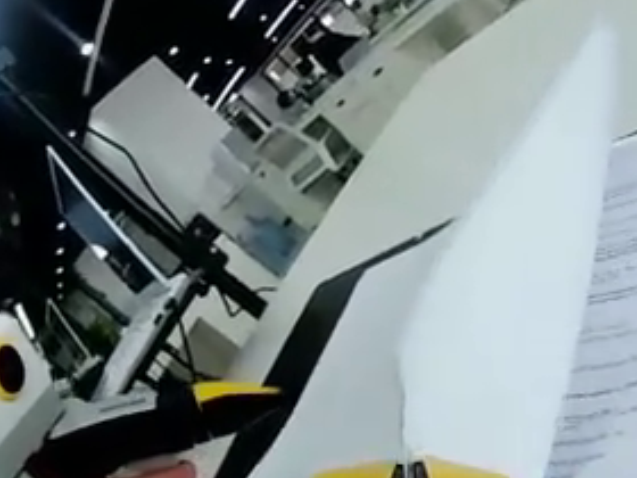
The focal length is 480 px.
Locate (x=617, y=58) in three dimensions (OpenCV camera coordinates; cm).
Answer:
(27.0, -17.4, 36.1)

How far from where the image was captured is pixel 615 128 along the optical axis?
0.291m

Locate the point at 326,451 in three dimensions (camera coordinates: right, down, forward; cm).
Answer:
(0.2, 14.4, 30.5)

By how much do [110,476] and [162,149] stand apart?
15.108 ft

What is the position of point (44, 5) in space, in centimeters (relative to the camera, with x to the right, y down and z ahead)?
(-221.3, -178.8, 299.3)

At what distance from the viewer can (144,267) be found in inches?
23.12

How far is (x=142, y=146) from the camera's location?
442.9cm

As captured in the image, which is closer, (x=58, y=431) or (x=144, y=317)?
(x=58, y=431)

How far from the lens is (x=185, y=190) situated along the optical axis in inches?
174.21

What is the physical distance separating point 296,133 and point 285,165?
12.23 inches

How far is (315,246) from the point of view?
0.736 meters

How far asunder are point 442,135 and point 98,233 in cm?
50.3

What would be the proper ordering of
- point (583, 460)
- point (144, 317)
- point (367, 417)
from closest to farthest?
1. point (583, 460)
2. point (367, 417)
3. point (144, 317)

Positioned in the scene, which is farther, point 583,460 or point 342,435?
point 342,435

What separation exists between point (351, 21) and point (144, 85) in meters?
2.486

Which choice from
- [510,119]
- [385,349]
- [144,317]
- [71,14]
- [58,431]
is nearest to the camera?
[58,431]

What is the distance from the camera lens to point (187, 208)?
453.6 cm

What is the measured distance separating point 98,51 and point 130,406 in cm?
441.8

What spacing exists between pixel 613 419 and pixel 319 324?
0.365 meters

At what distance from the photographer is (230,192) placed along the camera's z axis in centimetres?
437.6

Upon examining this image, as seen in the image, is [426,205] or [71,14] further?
[71,14]

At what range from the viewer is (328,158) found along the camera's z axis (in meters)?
3.323

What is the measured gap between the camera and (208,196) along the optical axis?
445.8cm
